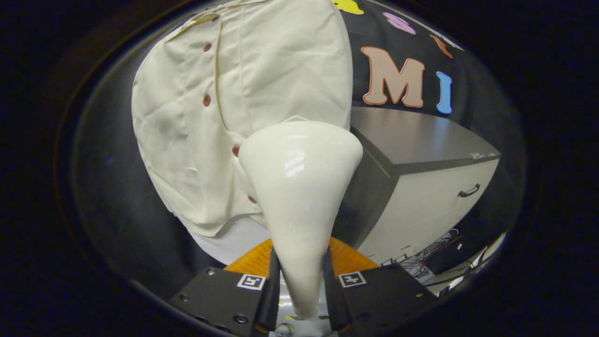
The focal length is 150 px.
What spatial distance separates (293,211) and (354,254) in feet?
0.203

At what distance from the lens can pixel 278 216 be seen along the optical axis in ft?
0.332

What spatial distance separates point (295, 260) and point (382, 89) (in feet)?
1.983

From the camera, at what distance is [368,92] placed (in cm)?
42.8

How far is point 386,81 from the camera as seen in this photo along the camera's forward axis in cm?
38.7

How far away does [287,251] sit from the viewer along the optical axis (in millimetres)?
94

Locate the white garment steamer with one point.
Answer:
(299, 187)

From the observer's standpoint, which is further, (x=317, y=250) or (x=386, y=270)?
(x=317, y=250)

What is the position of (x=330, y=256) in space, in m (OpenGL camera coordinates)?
(0.020, -0.072, -0.095)

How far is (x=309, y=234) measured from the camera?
9.6 cm

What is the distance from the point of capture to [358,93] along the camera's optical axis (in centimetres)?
43.4

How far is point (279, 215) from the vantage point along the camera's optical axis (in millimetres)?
101

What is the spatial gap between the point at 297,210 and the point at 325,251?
0.045m

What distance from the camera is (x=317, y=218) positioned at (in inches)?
3.90

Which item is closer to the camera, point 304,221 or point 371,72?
point 304,221

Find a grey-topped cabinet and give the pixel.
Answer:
(421, 187)

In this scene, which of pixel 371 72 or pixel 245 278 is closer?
pixel 245 278

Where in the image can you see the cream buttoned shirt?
(243, 94)

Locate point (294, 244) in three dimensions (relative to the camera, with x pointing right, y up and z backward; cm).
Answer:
(-0.7, -5.8, -9.4)

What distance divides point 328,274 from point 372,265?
1.22 inches
